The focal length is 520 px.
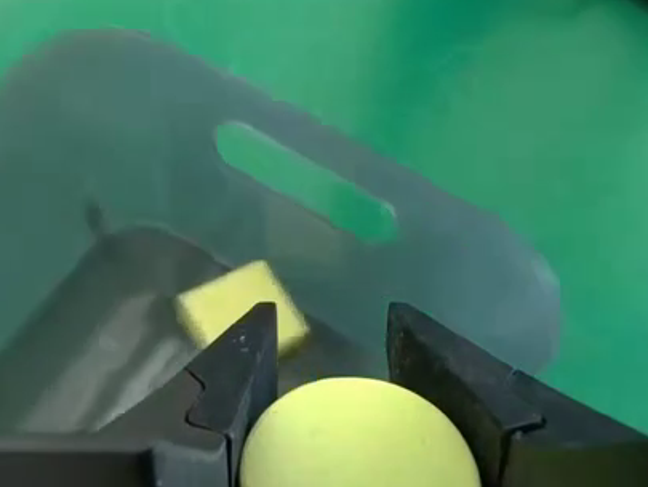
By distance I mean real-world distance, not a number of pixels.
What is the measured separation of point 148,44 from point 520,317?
213 mm

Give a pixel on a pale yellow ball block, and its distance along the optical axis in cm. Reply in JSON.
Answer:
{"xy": [359, 452], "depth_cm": 7.0}

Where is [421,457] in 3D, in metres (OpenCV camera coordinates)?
(0.013, 0.028, 0.070)

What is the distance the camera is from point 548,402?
0.068 metres

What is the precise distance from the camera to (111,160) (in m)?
0.214

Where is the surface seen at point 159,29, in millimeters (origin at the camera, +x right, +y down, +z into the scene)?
(-84, -108, 256)

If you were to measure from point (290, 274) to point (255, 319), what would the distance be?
11.0cm

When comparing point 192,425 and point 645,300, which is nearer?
point 192,425

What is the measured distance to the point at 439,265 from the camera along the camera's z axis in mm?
222

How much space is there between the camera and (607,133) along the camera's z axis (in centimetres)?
28.2

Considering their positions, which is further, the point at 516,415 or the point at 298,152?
the point at 298,152

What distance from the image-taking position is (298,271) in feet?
0.679

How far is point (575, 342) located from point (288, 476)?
184 mm

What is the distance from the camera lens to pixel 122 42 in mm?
247

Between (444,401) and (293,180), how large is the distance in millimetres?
162

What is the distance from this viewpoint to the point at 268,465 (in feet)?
0.223

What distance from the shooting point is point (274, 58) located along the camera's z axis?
26.2cm

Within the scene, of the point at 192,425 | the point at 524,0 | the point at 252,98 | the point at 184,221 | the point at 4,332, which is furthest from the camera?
the point at 524,0
